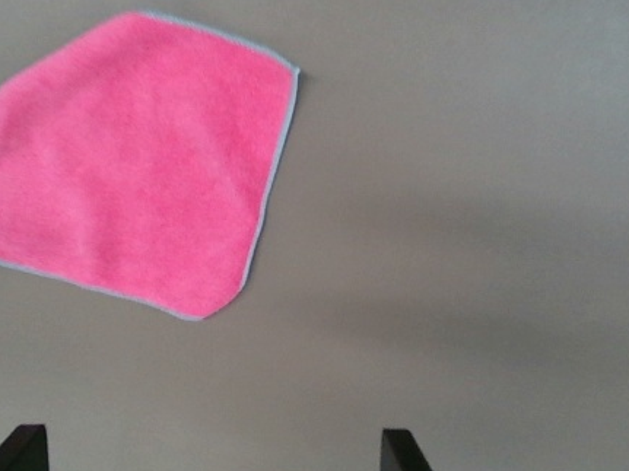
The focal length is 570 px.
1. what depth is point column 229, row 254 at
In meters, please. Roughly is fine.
0.47m
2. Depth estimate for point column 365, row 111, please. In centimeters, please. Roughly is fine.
45cm
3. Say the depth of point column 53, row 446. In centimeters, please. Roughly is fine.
53cm
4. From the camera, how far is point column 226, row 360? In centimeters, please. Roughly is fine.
51cm
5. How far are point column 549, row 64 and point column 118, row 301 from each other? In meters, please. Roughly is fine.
0.40m
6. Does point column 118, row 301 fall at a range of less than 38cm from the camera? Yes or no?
no
